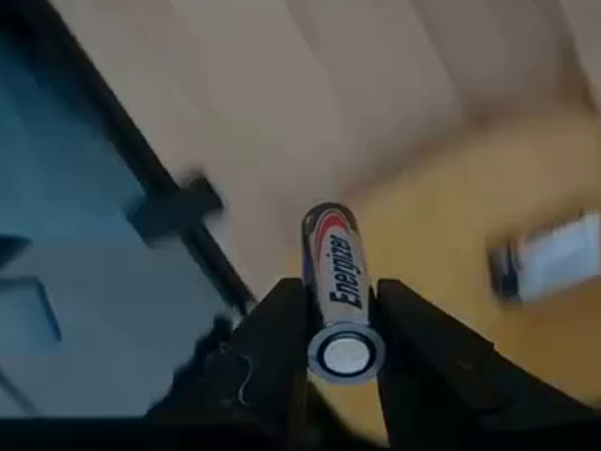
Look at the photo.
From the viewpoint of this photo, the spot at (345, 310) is nine centimetres away.
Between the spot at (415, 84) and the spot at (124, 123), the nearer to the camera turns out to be the spot at (415, 84).
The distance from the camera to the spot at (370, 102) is twenty-four centimetres.
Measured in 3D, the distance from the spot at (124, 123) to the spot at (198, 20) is eight centimetres.
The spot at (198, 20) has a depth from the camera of twenty-four centimetres.
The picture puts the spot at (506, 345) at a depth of twenty-six centimetres.
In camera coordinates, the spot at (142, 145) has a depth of twenty-nine centimetres.
